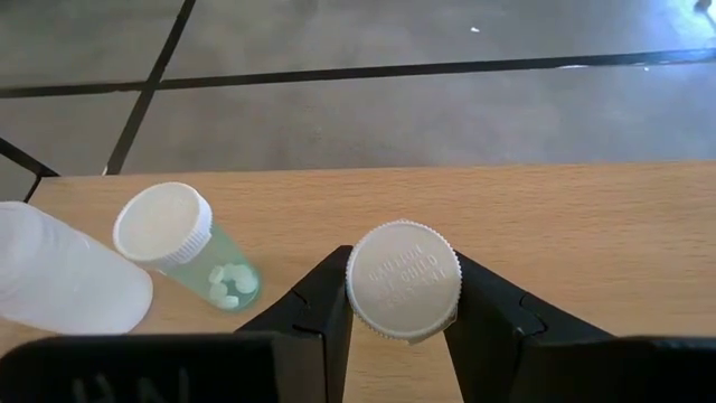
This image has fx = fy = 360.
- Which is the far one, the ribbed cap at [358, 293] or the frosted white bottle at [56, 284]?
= frosted white bottle
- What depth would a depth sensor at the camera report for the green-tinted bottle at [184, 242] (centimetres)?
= 10.1
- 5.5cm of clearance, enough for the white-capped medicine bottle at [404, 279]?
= yes
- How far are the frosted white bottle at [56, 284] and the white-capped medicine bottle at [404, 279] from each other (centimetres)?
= 11.5
